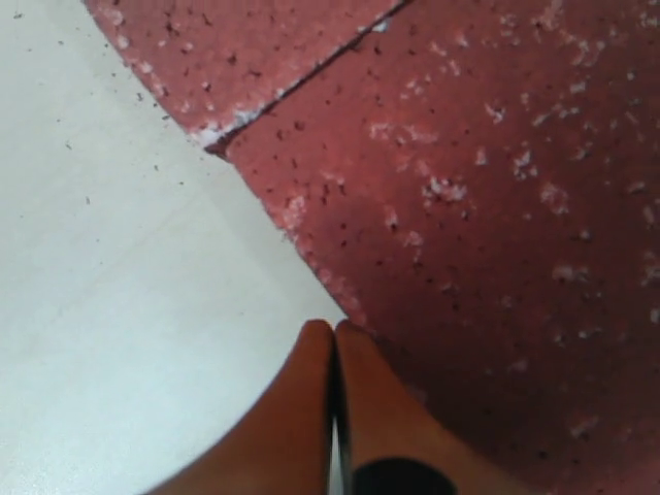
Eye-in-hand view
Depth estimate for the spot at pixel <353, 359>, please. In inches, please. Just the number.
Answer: 3.7
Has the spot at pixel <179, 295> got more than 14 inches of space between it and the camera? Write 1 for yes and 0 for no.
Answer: 0
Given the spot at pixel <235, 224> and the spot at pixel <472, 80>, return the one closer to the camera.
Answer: spot at pixel <472, 80>
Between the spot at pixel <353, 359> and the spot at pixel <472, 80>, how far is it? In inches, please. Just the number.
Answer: 2.5
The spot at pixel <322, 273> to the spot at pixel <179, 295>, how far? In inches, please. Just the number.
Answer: 2.5
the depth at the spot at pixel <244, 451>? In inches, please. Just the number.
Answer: 2.7
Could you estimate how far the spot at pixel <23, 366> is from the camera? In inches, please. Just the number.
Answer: 6.2
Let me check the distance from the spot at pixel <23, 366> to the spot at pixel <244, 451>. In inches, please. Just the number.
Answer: 4.8
